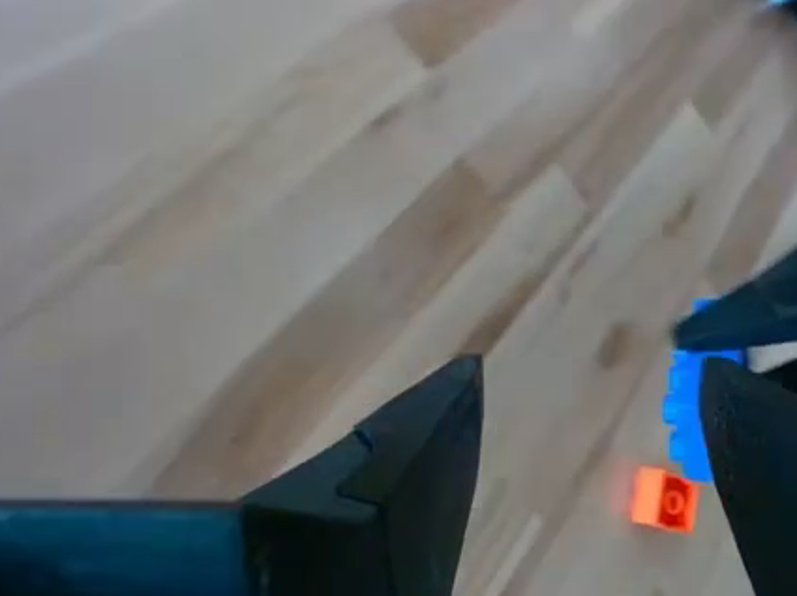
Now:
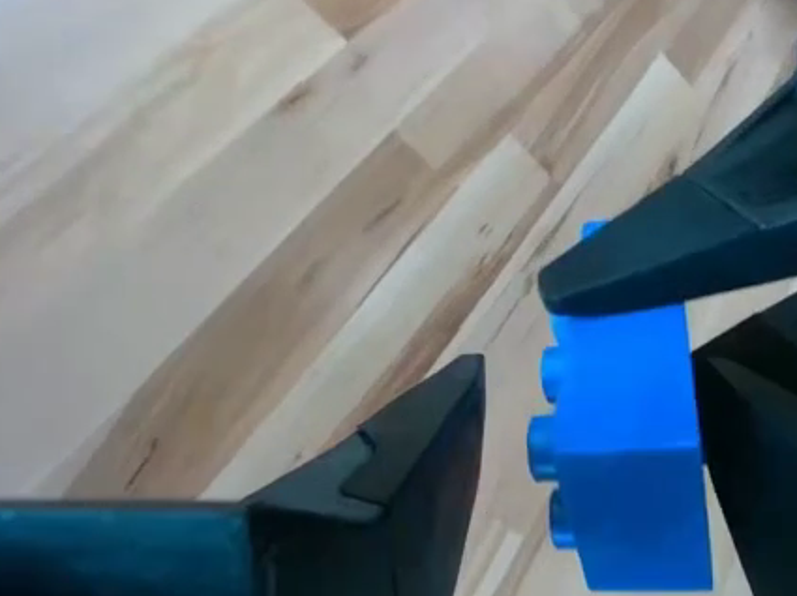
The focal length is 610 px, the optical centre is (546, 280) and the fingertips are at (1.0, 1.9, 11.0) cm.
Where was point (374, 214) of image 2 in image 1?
[438, 229]
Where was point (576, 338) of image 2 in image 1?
[687, 363]
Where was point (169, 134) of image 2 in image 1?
[280, 143]
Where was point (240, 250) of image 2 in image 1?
[329, 251]
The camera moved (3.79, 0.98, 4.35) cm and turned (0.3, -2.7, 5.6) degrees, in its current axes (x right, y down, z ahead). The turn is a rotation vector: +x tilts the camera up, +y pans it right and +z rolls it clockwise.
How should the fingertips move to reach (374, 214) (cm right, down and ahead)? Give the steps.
Same point in image 1: (438, 229)
Lens distortion: small
Corrected for the turn = (438, 229) rotated by (-0.3, 2.7, -5.6) degrees = (463, 242)
Shift in x = 463 − 374 = 89 px
Pixels from centre = 463 − 546 = -83 px
Depth = (focal length × move right − pixels from centre × move ahead) / shift = (610 × 3.79 − (-83) × 4.35) / 89 = (2311.9 − (-361.05)) / 89 = 2672.95 / 89 = 30.0 cm
Right of the camera = (x − centre x) × depth / focal length = (374 − 546) × 30.0 / 610 = -8.5 cm
Down from the camera = (y − centre y) × depth / focal length = (214 − 280) × 30.0 / 610 = -3.2 cm
Offset = (right, down, depth) − fingertips = (-8.5, -3.2, 30.0) − (1.0, 1.9, 11.0) = (-9.5, -5.1, 19.0) cm
Would closing now pinch that exact spot? no
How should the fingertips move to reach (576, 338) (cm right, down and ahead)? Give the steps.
Same point in image 1: (687, 363)
Lens distortion: small
Corrected for the turn = (687, 363) rotated by (-0.3, 2.7, -5.6) degrees = (725, 352)
Shift in x = 725 − 576 = 149 px
Pixels from centre = 725 − 546 = 179 px
Depth = (focal length × move right − pixels from centre × move ahead) / shift = (610 × 3.79 − 179 × 4.35) / 149 = (2311.9 − 778.65) / 149 = 1533.25 / 149 = 10.3 cm
Right of the camera = (x − centre x) × depth / focal length = (576 − 546) × 10.3 / 610 = 0.5 cm
Down from the camera = (y − centre y) × depth / focal length = (338 − 280) × 10.3 / 610 = 1.0 cm
Offset = (right, down, depth) − fingertips = (0.5, 1.0, 10.3) − (1.0, 1.9, 11.0) = (-0.5, -0.9, -0.7) cm
Would closing now pinch that exact spot? maybe
